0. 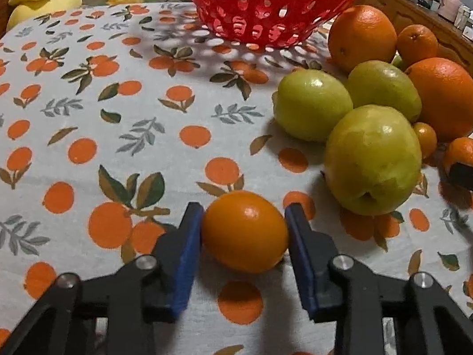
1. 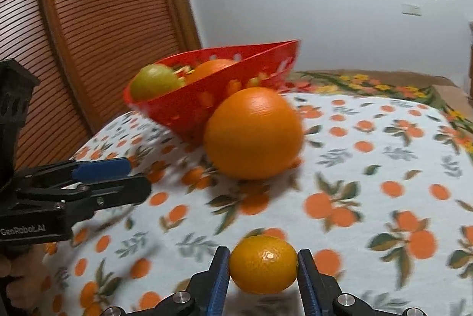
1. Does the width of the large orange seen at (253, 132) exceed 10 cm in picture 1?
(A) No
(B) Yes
(A)
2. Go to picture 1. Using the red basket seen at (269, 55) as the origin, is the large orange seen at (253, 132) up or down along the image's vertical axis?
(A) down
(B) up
(A)
